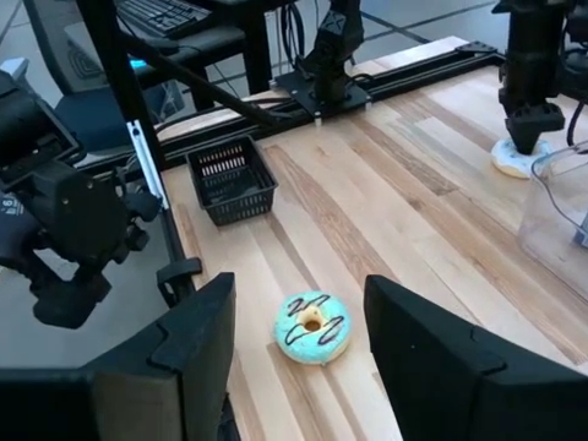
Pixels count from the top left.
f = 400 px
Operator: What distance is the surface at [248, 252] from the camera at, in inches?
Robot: 21.4 inches
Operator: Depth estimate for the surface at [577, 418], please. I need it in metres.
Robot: 0.045 metres
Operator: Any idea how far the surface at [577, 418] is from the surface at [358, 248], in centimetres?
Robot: 49.1 centimetres
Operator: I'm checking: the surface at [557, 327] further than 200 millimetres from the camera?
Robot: Yes
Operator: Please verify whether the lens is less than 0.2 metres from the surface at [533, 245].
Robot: No
